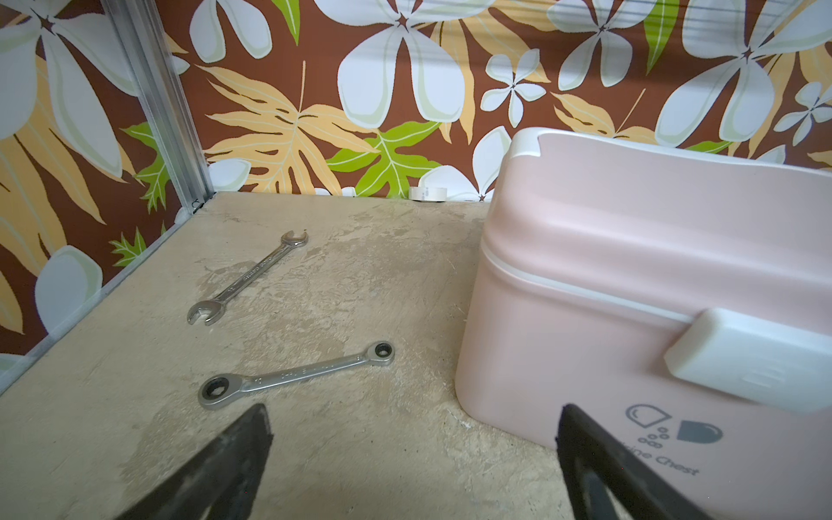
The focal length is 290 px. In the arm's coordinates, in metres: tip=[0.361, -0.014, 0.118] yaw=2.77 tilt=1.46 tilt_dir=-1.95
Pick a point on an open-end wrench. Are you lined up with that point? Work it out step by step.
Open-end wrench: pixel (247, 278)
Going straight down, the gripper lands: below the image
Gap right in the image: about -0.165 m
Gap up in the image: about 0.188 m
Image right, in the arm's axes = (cos(yaw), sin(yaw)) = (cos(2.77), sin(2.77)) = (-0.932, 0.363)
Image up, in the arm's axes = (-sin(yaw), cos(yaw)) = (-0.363, -0.932)
Move = gap right * image right + gap up * image up = -0.165 * (-0.932, 0.363) + 0.188 * (-0.363, -0.932) = (0.086, -0.235) m
Goal = tip + move = (0.361, -0.014) + (0.086, -0.235) = (0.447, -0.249) m
Distance to move = sqrt(0.086^2 + (-0.235)^2) = 0.250 m
Lined up (within 0.02 m)? 0.250 >= 0.02, so no
